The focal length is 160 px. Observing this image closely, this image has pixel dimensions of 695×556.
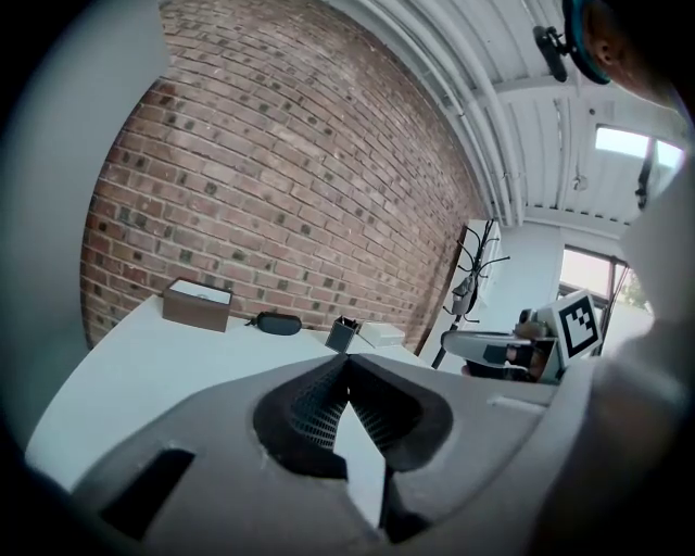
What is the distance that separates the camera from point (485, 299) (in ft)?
4.83

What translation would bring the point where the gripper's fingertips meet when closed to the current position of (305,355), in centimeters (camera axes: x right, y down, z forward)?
(-15.1, 22.4, 40.5)

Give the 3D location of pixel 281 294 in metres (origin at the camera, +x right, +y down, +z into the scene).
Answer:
(-0.266, 0.084, 0.633)

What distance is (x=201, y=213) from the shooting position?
0.41 metres

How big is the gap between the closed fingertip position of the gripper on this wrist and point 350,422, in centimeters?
36.2

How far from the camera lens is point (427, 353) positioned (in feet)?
4.30

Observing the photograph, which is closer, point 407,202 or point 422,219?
point 407,202

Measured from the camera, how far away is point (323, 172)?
595 mm

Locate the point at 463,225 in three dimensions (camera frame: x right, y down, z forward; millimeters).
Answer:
(1139, -483, 1395)

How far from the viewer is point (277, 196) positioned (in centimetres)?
53.2

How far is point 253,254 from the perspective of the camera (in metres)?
0.54

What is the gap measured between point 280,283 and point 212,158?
516 millimetres

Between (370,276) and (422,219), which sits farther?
(422,219)

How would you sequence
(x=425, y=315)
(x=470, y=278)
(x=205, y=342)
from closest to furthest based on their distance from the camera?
(x=205, y=342), (x=470, y=278), (x=425, y=315)

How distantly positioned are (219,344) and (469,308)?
132.8 cm

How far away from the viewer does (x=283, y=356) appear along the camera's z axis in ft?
1.51

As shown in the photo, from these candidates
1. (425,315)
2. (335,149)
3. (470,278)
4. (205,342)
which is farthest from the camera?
(425,315)

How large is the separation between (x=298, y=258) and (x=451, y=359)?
137.8 centimetres

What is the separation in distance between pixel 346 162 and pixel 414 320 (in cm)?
120.7

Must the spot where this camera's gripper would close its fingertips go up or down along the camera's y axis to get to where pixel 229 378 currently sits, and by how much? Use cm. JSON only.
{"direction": "down", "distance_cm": 18.6}

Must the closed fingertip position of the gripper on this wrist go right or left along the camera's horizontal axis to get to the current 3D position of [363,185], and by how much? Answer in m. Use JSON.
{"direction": "right", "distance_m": 0.064}

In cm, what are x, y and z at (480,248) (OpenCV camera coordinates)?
(94.3, -18.5, 97.6)

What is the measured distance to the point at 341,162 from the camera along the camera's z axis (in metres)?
0.62

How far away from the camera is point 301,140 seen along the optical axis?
513mm

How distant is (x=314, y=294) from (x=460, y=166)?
1.69 m

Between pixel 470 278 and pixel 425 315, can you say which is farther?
pixel 425 315

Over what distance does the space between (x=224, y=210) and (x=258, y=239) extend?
156 mm
